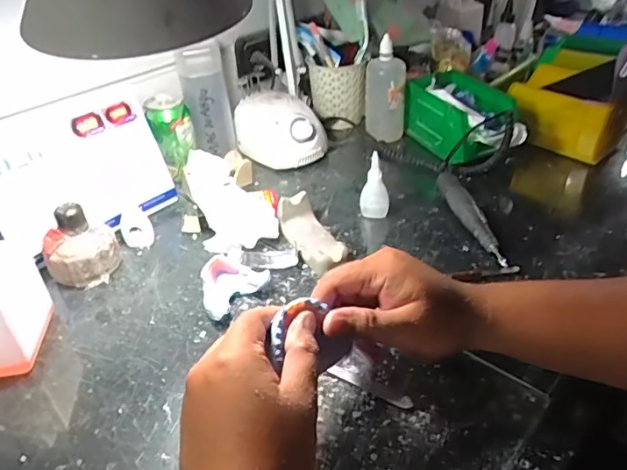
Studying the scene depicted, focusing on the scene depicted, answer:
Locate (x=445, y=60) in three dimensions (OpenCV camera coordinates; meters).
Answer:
(0.216, -0.286, 0.855)

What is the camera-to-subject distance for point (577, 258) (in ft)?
1.885

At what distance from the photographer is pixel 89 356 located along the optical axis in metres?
0.508

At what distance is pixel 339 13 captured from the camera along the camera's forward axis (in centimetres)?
83.3

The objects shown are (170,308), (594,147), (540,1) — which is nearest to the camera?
(170,308)

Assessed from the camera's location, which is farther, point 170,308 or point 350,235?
point 350,235

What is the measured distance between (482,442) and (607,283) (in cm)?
17.6

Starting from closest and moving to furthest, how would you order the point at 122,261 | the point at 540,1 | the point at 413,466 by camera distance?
the point at 413,466
the point at 122,261
the point at 540,1

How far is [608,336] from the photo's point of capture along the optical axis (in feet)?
1.362

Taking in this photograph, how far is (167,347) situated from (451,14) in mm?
970

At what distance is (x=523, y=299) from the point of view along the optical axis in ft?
1.413

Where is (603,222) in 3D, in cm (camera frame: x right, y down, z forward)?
(34.8, -1.5, 62.1)

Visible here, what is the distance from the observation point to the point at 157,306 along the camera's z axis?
1.831 ft

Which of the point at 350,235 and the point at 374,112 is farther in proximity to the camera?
the point at 374,112

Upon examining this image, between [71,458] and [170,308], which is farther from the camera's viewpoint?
[170,308]

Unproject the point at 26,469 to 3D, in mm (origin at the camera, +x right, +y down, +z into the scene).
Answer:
(-224, 183, 413)

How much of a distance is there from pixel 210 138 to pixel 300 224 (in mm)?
230

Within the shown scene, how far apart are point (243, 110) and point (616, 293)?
563 mm

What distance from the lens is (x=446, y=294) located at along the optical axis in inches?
16.09

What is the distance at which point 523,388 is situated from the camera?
0.446 meters

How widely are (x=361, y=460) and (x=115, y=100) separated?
0.509 m

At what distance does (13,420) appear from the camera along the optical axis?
449 millimetres

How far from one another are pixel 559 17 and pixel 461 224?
0.898 metres
